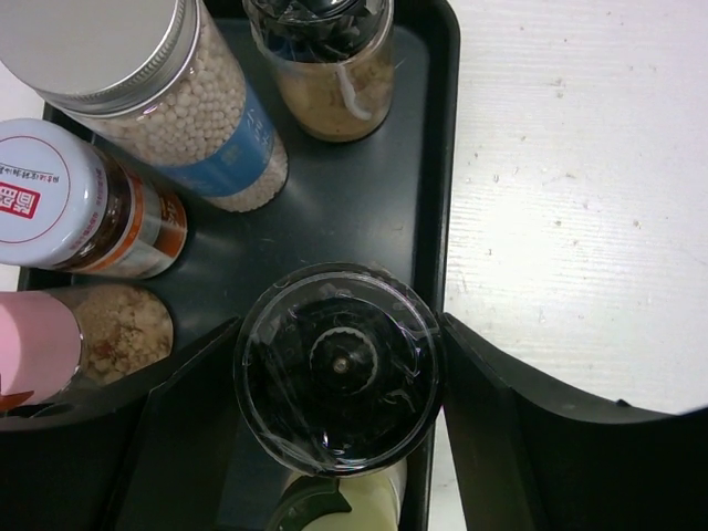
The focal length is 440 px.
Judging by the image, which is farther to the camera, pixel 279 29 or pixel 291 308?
pixel 279 29

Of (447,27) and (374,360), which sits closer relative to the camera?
(374,360)

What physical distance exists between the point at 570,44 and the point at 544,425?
0.918 ft

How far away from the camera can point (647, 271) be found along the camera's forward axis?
25.2 centimetres

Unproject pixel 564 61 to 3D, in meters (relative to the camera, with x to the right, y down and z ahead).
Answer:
(0.129, -0.128, 0.265)

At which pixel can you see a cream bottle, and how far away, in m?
[337, 508], 0.146 m

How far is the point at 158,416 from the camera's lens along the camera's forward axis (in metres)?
0.081

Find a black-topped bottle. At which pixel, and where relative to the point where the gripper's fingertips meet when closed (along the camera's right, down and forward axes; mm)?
(326,55), offset (-7, -106, 27)

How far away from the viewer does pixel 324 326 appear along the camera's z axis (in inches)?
4.81

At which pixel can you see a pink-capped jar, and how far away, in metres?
[33, 343], 0.162 metres

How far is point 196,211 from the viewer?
269 millimetres

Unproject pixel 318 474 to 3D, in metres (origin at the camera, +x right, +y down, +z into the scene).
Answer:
(-0.010, 0.056, 0.118)

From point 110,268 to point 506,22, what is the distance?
0.270 metres

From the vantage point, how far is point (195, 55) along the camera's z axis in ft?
0.438

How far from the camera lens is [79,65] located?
0.393 ft

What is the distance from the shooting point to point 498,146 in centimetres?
26.3

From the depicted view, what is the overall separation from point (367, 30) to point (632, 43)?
19.4cm

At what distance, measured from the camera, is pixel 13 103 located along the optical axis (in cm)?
28.1

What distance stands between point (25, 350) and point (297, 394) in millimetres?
113

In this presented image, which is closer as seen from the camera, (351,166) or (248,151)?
(248,151)

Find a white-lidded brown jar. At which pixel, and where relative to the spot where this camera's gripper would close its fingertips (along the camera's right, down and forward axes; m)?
(50,199), offset (-0.118, -0.047, 0.024)

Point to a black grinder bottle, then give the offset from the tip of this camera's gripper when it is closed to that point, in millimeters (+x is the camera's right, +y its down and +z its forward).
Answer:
(337, 365), offset (0, 7, -29)
